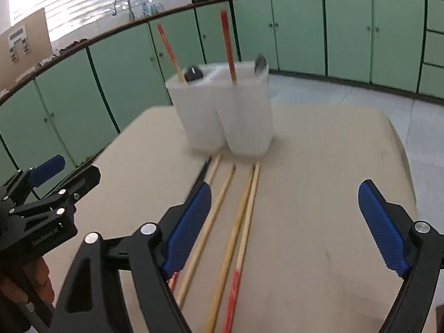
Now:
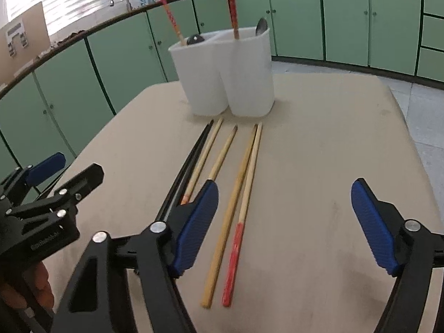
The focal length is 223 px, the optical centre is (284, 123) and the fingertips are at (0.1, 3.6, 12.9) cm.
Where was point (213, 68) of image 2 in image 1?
[211, 106]
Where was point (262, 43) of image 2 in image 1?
[260, 87]
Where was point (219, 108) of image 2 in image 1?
[218, 143]
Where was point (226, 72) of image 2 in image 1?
[224, 112]
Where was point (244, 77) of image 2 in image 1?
[242, 119]
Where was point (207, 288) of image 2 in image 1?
[208, 325]
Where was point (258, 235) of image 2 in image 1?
[255, 280]
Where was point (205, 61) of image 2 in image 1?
[202, 100]
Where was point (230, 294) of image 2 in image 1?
[228, 332]
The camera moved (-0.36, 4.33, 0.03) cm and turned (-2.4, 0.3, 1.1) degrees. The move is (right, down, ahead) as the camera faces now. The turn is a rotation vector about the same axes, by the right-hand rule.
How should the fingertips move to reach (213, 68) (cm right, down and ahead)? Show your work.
Same point in image 1: (211, 106)
Lens distortion: too large to triangulate
Depth ≈ 29.1 cm
Right of the camera ≈ -9.9 cm
Down from the camera ≈ -7.6 cm
Offset = (right, down, depth) − fingertips = (-9.9, -7.6, 29.1) − (0.1, 3.6, 12.9) = (-10.0, -11.2, 16.2) cm
Between the fingers? no
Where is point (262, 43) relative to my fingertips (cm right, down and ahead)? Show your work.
Same point in image 1: (260, 87)
Lens distortion: small
Without the rotation = (260, 87) rotated by (2.4, -0.3, -1.1) degrees = (258, 78)
Shift in y = 78 − 43 = 35 px
Pixels from centre = 78 − 123 = -45 px
Depth = (focal length × move down − pixels from centre × move ahead) / shift = (223 × 4.33 − (-45) × 0.03) / 35 = (965.59 − (-1.35)) / 35 = 966.94 / 35 = 27.6 cm
Right of the camera ≈ -2.9 cm
Down from the camera ≈ -10.3 cm
Offset = (right, down, depth) − fingertips = (-2.9, -10.3, 27.6) − (0.1, 3.6, 12.9) = (-3.0, -13.9, 14.7) cm
Between the fingers? no
